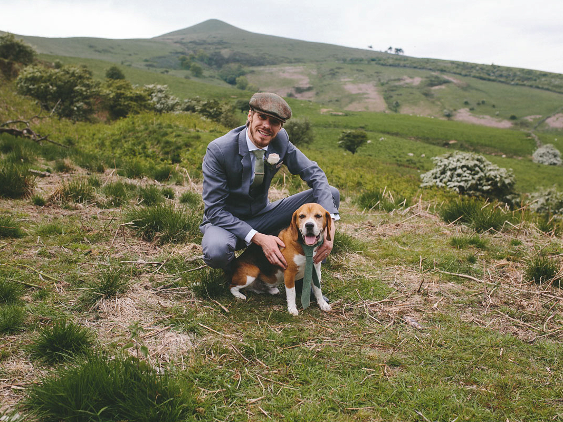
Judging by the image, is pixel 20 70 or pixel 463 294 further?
pixel 20 70

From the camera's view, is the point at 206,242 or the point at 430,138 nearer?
the point at 206,242

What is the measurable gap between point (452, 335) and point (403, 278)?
1.26 meters

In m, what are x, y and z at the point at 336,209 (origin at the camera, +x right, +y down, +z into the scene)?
(0.65, -0.02, 4.04)

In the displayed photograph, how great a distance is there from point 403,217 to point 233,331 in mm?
5158

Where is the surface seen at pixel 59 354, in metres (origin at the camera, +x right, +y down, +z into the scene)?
(-1.70, 1.10, 2.62)

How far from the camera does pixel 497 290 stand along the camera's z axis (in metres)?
4.24

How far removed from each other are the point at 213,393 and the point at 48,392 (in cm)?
101

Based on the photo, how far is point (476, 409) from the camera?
2.42 meters

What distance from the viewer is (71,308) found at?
3.28 metres

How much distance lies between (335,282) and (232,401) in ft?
7.53

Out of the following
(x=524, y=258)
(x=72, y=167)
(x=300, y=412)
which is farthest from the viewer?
(x=72, y=167)

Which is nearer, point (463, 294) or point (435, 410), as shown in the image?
point (435, 410)

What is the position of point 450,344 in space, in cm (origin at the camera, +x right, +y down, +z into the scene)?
(158, 124, 318)

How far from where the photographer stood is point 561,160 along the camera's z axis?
67.7 m

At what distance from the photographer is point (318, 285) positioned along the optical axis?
145 inches

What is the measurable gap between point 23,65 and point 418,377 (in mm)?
47680

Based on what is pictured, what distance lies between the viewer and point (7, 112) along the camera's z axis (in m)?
15.8

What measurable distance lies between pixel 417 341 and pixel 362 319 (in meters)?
0.57

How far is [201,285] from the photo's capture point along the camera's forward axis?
378 cm

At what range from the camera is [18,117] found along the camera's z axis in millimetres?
15955

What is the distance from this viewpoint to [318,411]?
235cm

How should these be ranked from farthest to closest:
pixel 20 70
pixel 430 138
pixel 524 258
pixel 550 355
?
1. pixel 430 138
2. pixel 20 70
3. pixel 524 258
4. pixel 550 355
